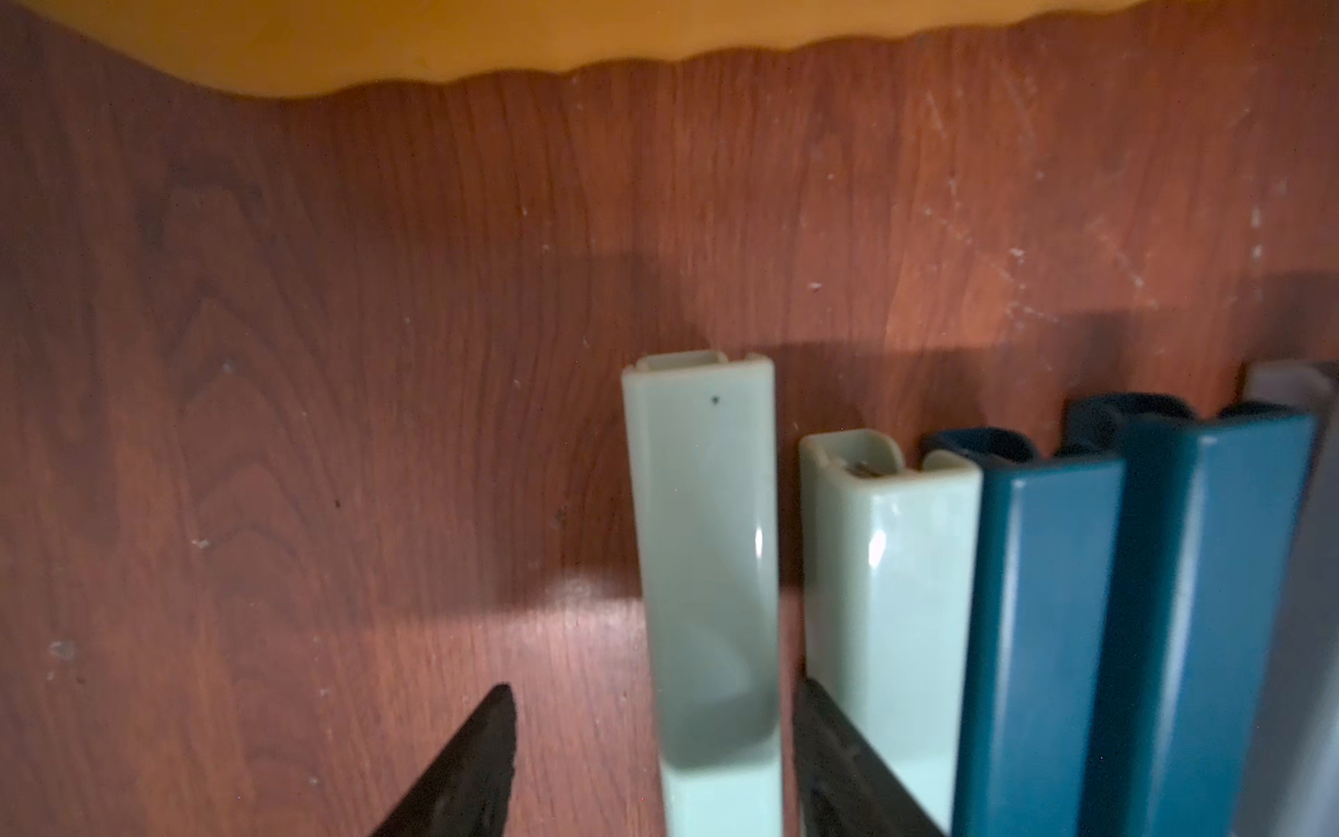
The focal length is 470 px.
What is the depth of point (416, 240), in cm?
10.6
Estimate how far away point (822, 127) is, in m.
0.11
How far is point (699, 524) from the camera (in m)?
0.09
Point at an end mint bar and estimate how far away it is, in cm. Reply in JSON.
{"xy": [703, 543], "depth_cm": 8.9}
